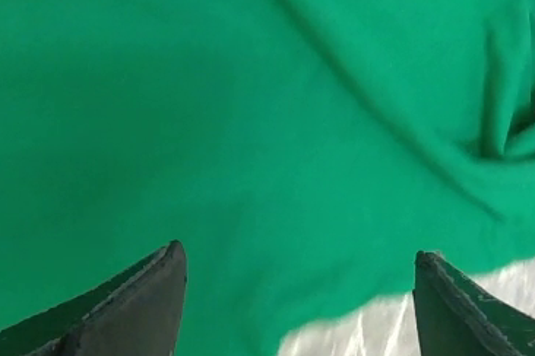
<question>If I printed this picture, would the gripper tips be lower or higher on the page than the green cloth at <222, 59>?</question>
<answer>lower</answer>
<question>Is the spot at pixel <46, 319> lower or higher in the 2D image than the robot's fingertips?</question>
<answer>lower</answer>
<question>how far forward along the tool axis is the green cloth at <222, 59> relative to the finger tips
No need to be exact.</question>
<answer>0.12 metres</answer>
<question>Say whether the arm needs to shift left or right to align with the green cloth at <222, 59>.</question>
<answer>left</answer>
